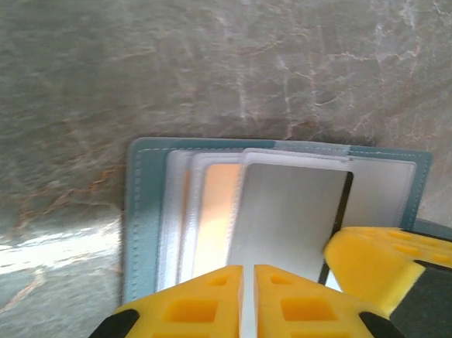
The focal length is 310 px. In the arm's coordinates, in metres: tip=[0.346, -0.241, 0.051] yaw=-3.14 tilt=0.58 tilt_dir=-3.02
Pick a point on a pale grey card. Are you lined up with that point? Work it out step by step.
Pale grey card: at (291, 212)
Where the gripper would land: (203, 230)
Gap right in the image ≈ 0.040 m
Gap up in the image ≈ -0.003 m
Image right, in the arm's axes = (cos(yaw), sin(yaw)) = (cos(-3.14), sin(-3.14)) = (-1.000, -0.002)
Image up, in the arm's axes = (-sin(yaw), cos(yaw)) = (0.002, -1.000)
Move = gap right * image right + gap up * image up = 0.040 * (-1.000, -0.002) + (-0.003) * (0.002, -1.000) = (-0.040, 0.003) m
New position = tip + move = (0.346, -0.241) + (-0.040, 0.003) = (0.306, -0.238) m
Length of the move = sqrt((-0.040)^2 + 0.003^2) = 0.040 m
Lined up (within 0.02 m)? 0.040 >= 0.02, so no
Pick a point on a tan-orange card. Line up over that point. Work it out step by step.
Tan-orange card: at (217, 204)
Where the gripper would land: (203, 230)
Gap right in the image ≈ 0.006 m
Gap up in the image ≈ 0.010 m
Image right, in the arm's axes = (cos(yaw), sin(yaw)) = (cos(-3.14), sin(-3.14)) = (-1.000, -0.002)
Image up, in the arm's axes = (-sin(yaw), cos(yaw)) = (0.002, -1.000)
Move = gap right * image right + gap up * image up = 0.006 * (-1.000, -0.002) + 0.010 * (0.002, -1.000) = (-0.006, -0.010) m
New position = tip + move = (0.346, -0.241) + (-0.006, -0.010) = (0.340, -0.251) m
Length of the move = sqrt((-0.006)^2 + (-0.010)^2) = 0.012 m
Already lined up (within 0.02 m)? 0.012 < 0.02, so yes
